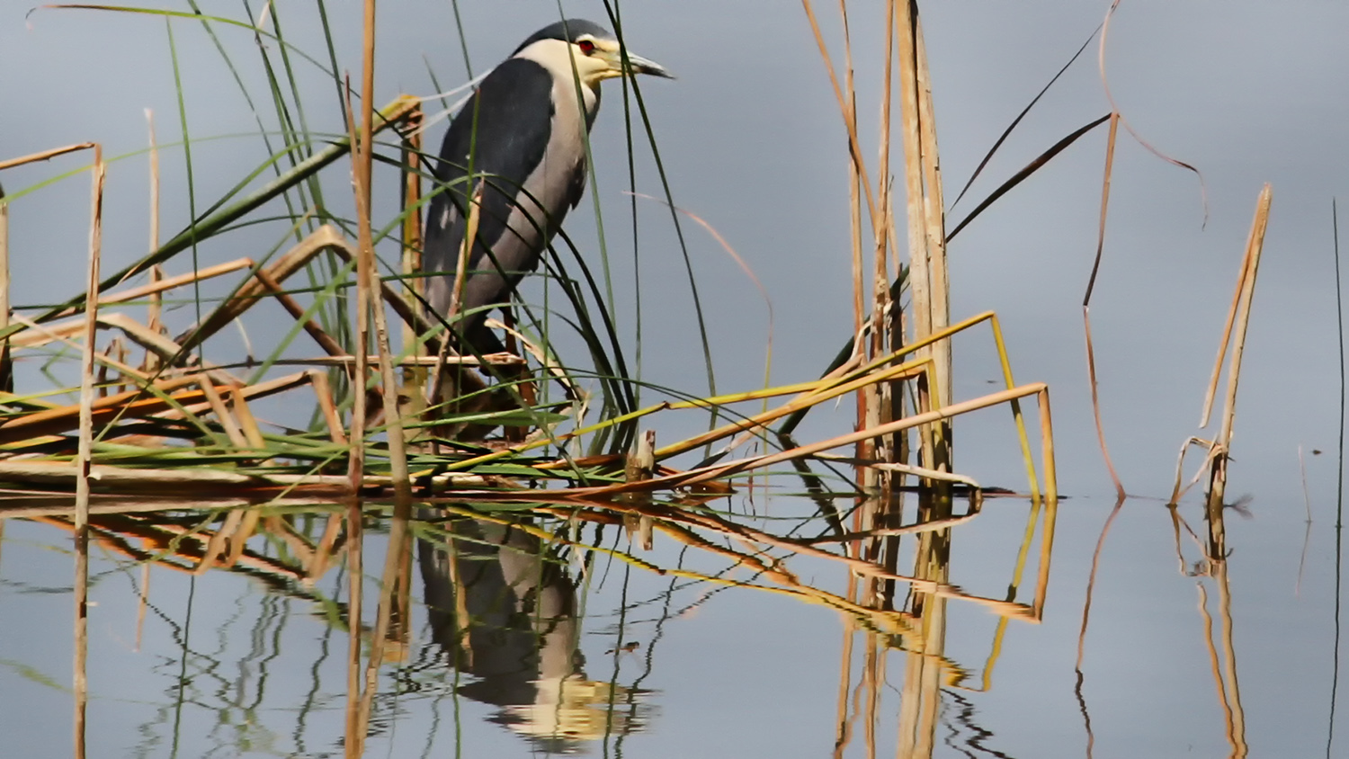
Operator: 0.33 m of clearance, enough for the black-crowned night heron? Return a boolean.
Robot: true
